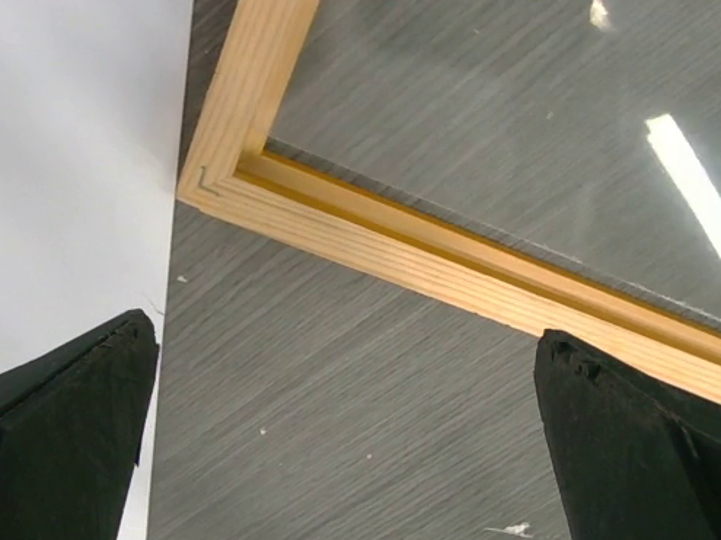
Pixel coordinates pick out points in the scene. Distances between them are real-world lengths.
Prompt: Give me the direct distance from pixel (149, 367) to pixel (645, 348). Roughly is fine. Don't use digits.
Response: Seven inches.

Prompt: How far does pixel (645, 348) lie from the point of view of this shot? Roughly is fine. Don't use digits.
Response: Nine inches.

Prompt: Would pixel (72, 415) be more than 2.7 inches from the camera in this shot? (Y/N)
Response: Y.

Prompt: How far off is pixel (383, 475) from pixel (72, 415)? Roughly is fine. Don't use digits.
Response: Seven inches.

